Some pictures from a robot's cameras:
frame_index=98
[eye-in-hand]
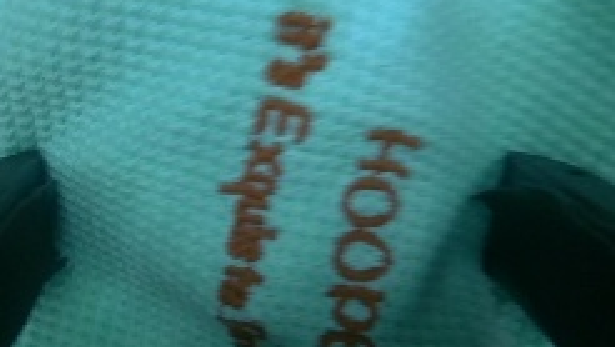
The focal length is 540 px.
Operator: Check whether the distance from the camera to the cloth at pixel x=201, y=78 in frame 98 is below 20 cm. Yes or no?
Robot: yes
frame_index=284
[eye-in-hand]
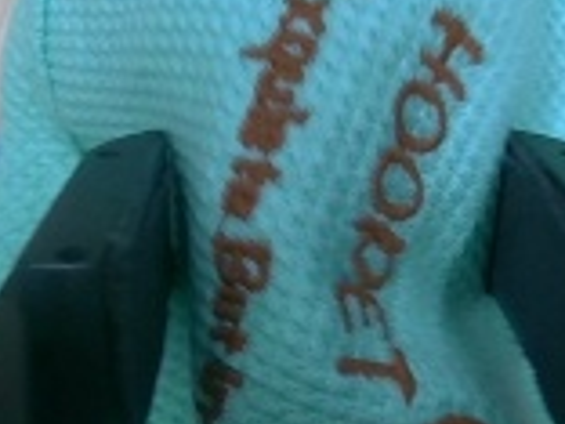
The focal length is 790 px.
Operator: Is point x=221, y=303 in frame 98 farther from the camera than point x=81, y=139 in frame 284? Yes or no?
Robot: no
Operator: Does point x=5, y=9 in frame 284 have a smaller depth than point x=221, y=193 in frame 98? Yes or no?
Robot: no
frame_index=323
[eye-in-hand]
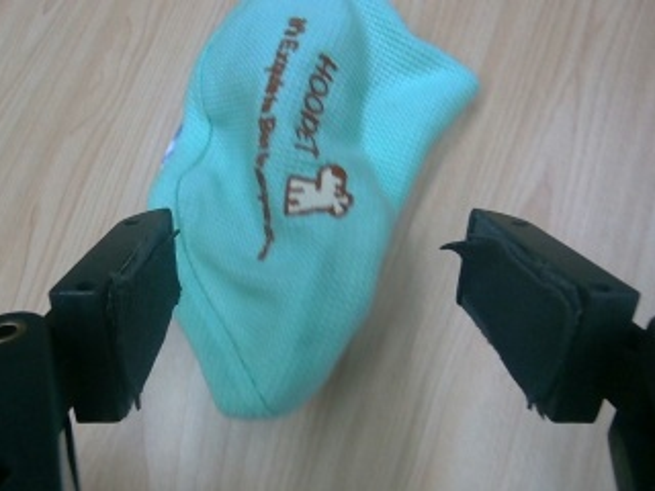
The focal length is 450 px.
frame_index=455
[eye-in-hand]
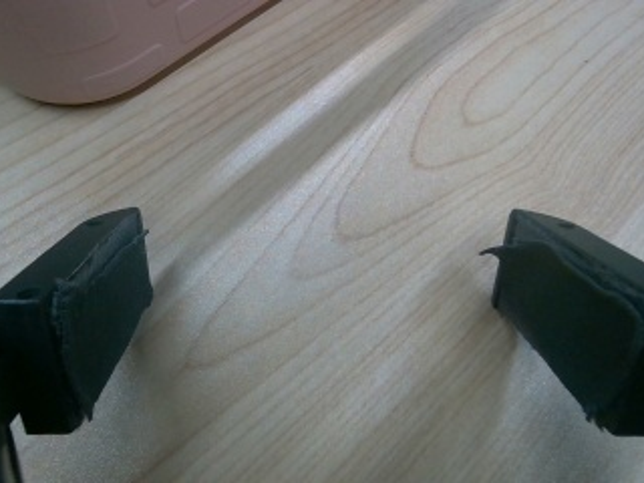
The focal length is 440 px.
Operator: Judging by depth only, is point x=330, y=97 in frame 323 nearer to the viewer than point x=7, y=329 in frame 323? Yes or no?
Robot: no
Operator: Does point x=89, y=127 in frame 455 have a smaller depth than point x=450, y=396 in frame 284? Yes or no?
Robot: no
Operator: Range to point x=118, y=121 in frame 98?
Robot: 9 cm
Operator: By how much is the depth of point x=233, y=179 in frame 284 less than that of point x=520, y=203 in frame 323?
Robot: 10 cm
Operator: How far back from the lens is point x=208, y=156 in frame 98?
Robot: 9 cm
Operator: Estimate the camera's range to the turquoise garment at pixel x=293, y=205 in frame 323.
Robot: 16 cm
